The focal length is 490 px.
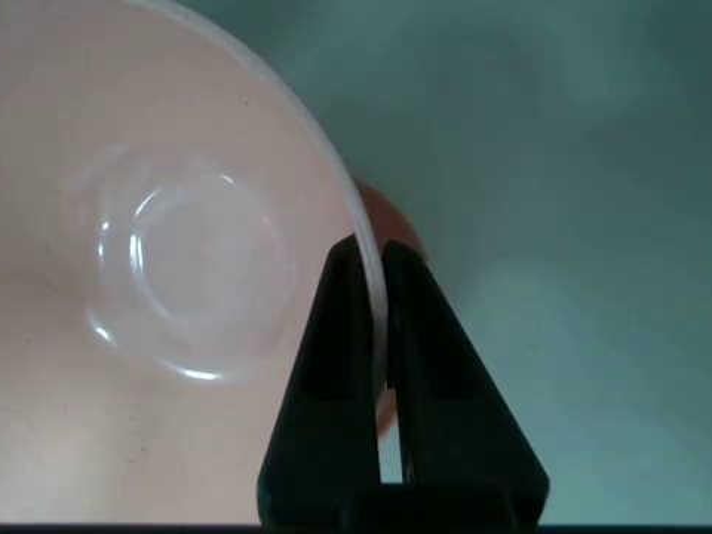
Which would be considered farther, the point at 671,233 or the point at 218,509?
the point at 671,233

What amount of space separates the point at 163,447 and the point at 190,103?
0.109 metres

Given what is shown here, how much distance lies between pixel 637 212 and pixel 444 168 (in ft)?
0.296

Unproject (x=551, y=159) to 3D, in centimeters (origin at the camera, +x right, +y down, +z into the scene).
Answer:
(9.8, -5.4, 24.6)

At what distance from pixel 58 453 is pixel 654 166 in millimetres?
274

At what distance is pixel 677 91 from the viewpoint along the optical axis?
0.262 m

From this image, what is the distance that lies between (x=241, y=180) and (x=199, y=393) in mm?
75

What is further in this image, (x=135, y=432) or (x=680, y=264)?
(x=680, y=264)

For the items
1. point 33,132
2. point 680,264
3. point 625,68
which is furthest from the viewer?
point 625,68

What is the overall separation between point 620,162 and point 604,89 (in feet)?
0.179

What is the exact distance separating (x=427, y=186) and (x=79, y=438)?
0.599 feet

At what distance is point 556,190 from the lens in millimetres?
235

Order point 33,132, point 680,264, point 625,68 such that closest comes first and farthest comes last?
1. point 33,132
2. point 680,264
3. point 625,68

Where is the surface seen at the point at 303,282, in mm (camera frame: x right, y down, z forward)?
(-17, 5, 155)

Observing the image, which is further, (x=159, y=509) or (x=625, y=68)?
(x=625, y=68)

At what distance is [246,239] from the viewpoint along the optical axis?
0.527 feet

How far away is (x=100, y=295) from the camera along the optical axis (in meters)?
0.166

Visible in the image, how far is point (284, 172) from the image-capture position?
141mm

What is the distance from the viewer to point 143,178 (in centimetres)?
15.7

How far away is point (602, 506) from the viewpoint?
0.530 feet

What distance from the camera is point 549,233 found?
0.222m

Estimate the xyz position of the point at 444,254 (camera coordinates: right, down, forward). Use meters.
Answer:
(0.040, -0.005, 0.223)

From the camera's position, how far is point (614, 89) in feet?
0.877
